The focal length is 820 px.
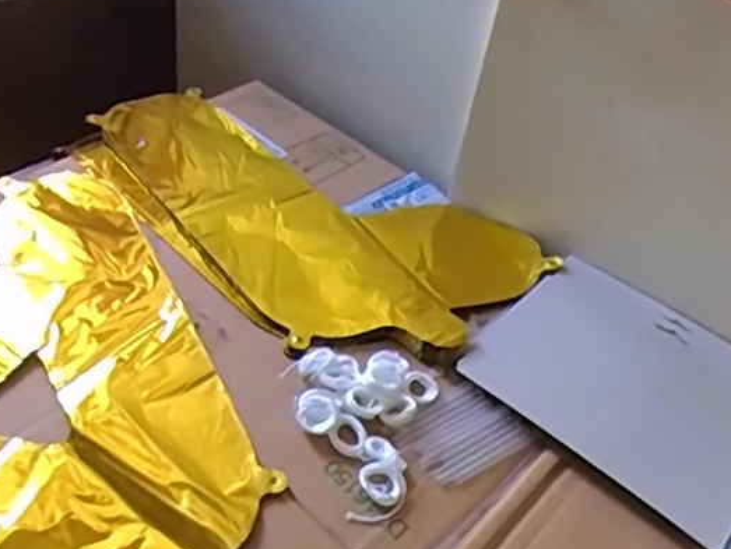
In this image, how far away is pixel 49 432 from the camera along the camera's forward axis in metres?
0.512

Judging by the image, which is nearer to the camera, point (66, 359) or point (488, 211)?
point (66, 359)

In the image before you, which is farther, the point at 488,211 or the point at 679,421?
the point at 488,211

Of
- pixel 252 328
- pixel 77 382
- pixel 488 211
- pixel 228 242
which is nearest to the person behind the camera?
pixel 77 382

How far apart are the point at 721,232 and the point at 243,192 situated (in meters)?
0.403

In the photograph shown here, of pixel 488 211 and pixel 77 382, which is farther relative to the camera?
pixel 488 211

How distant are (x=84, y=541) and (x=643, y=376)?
40.3 cm

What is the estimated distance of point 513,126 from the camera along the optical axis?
71.6cm

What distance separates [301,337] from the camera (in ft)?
1.967

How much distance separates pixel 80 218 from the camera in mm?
663

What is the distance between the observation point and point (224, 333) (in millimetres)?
599

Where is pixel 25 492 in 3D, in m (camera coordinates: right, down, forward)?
(-0.201, 0.128, 0.478)

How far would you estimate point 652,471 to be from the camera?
56.1 centimetres

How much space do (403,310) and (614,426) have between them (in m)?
0.169

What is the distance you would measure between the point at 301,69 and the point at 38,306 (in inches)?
43.73

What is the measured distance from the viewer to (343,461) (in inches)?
20.98

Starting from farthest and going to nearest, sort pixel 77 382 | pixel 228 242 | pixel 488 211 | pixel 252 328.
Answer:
pixel 488 211
pixel 228 242
pixel 252 328
pixel 77 382

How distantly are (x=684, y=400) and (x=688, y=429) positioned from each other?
1.08 inches

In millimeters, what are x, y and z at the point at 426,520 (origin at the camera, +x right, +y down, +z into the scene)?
(37, 151, 514)

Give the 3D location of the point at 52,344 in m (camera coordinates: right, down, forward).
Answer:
(-0.217, 0.048, 0.557)

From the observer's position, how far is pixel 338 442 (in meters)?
0.538

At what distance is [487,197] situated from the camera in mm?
752

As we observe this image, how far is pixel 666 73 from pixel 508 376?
0.951ft
